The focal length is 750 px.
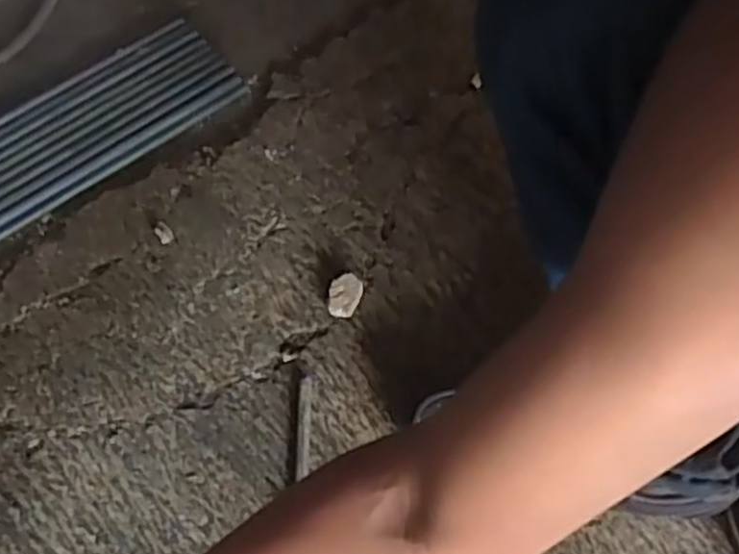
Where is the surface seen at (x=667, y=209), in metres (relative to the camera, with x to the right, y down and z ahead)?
(0.089, -0.020, 0.230)

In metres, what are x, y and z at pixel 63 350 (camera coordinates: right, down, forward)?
(-0.267, 0.064, 0.648)

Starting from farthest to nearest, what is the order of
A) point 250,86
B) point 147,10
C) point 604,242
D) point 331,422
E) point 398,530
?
point 147,10
point 250,86
point 331,422
point 398,530
point 604,242

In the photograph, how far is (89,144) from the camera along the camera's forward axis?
76.3cm

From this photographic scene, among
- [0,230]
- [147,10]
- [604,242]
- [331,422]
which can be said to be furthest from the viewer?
[147,10]

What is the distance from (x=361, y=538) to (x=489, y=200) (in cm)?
46.3

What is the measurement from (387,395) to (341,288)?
0.105 metres

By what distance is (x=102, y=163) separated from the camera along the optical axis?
2.498 feet

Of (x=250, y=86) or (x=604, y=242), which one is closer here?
(x=604, y=242)

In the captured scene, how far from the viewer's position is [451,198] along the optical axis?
75.4 cm

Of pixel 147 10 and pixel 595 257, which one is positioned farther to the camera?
pixel 147 10

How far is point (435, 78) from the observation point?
2.725ft

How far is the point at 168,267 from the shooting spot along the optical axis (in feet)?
2.279

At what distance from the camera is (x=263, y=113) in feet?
2.619

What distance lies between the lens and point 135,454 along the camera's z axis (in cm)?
60.6

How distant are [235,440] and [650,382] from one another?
42.9cm

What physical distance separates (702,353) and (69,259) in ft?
1.962

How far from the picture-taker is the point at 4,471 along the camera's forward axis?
1.952 ft

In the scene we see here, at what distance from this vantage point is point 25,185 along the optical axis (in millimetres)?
738

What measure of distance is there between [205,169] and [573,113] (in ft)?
1.783

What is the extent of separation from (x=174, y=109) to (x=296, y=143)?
0.138 meters

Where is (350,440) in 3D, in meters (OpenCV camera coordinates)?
(-0.016, 0.136, 0.624)

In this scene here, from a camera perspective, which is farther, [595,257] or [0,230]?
[0,230]
